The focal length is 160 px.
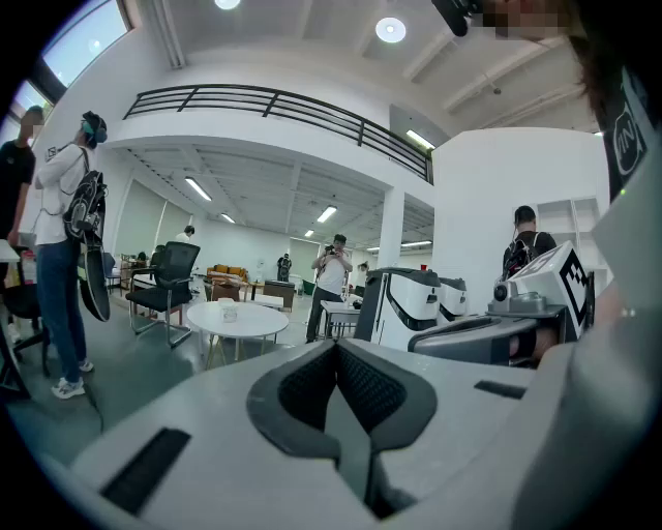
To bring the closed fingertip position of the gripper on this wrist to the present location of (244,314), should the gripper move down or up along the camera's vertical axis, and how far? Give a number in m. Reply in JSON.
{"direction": "down", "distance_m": 0.224}

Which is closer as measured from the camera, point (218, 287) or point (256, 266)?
point (218, 287)

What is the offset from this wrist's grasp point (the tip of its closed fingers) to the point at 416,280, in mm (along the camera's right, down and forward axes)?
(704, 97, 1141)

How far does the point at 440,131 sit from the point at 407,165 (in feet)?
4.773

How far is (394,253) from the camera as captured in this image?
2.194 m

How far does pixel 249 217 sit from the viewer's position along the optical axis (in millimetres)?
5377

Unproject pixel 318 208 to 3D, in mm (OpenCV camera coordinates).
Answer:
(-434, -1517, 4243)

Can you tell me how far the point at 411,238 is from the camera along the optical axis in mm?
4678

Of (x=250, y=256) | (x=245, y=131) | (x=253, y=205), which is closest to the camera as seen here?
(x=245, y=131)

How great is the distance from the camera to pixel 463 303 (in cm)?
159.2

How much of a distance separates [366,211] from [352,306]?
255.7cm

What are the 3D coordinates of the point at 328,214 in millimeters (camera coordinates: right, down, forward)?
(-126, -1176, 3747)

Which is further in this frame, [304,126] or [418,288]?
[304,126]

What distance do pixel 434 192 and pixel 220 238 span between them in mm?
6689

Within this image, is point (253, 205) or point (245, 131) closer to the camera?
point (245, 131)

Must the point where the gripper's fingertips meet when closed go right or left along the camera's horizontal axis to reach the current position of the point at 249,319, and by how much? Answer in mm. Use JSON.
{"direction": "left", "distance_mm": 419}

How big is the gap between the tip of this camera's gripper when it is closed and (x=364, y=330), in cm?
157.8

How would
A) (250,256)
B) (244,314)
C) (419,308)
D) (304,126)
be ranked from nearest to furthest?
(244,314) < (419,308) < (304,126) < (250,256)

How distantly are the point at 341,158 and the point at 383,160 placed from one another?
29.60 inches

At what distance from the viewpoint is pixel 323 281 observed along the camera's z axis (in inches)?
96.77

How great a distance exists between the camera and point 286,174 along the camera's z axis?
107.53 inches

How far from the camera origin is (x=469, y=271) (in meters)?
1.781

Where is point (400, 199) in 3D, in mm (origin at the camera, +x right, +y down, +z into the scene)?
(1069, -1008, 2279)

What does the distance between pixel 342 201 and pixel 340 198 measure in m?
0.127

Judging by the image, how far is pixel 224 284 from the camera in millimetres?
1406

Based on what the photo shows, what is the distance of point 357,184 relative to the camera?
2.775 metres

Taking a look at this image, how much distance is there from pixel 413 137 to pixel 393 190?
6.877 feet
